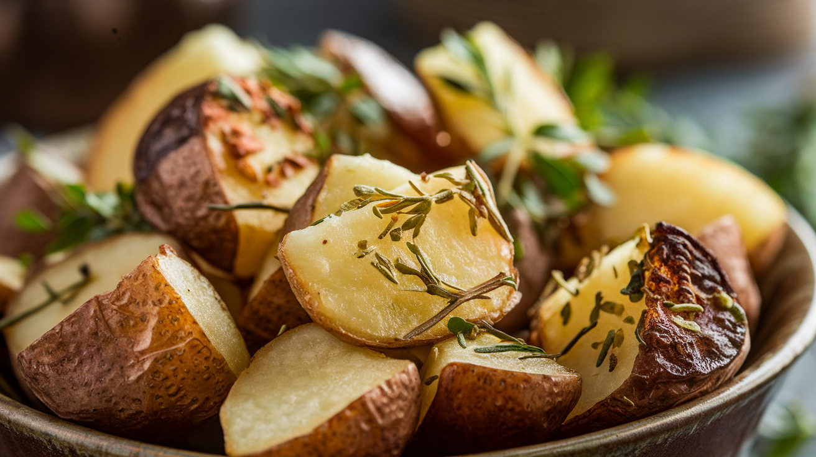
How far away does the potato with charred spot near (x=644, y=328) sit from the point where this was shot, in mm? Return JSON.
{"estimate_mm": 230}
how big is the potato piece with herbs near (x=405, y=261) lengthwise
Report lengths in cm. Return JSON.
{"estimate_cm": 4.3}
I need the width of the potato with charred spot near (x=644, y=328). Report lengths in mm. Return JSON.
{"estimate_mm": 46}
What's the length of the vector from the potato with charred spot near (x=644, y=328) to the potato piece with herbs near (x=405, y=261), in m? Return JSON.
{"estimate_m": 0.048}
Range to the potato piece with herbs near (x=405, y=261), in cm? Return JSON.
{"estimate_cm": 22.6}
